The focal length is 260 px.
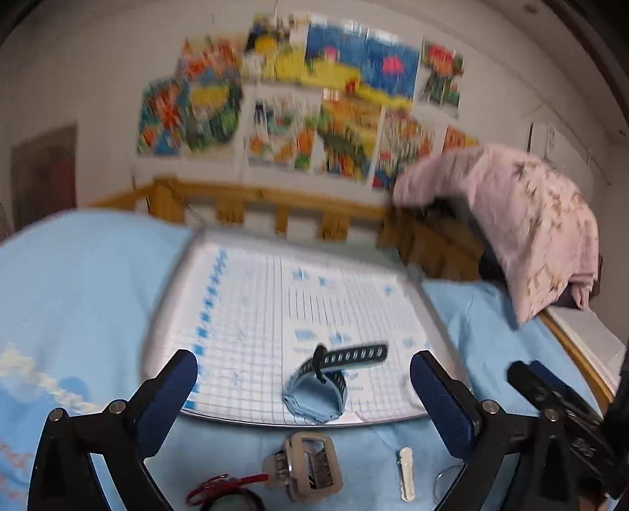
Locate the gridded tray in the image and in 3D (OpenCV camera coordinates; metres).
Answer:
(267,290), at (-0.058, 0.042, 0.306)

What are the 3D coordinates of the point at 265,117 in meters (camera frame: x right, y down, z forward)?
(-0.191, -0.572, 0.928)

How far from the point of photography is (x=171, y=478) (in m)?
0.113

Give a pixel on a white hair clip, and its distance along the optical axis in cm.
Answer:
(406, 472), 15.2 cm

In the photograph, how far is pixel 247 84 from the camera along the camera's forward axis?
863 millimetres

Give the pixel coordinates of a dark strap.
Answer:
(321, 385)

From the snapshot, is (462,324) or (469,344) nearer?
(469,344)

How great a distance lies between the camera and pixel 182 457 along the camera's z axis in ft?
0.436

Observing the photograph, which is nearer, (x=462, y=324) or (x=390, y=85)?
(x=462, y=324)

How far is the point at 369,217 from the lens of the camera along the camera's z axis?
1.081 meters

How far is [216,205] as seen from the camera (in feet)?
3.325

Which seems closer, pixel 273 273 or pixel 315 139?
pixel 273 273

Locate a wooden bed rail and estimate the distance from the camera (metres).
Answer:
[292,202], 1.020 metres

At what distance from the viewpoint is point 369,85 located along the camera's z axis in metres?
0.895

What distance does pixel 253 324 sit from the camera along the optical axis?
0.261m

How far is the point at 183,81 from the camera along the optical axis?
815 millimetres

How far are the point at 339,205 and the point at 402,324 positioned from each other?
78.5 cm

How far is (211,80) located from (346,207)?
32.04 inches

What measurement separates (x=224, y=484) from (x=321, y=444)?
8.8cm

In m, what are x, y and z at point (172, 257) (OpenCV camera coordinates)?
(-0.171, 0.000, 0.277)

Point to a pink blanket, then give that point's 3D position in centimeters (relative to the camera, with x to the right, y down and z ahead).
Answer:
(516, 215), at (42.4, -9.6, 41.0)

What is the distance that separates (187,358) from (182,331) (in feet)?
0.520
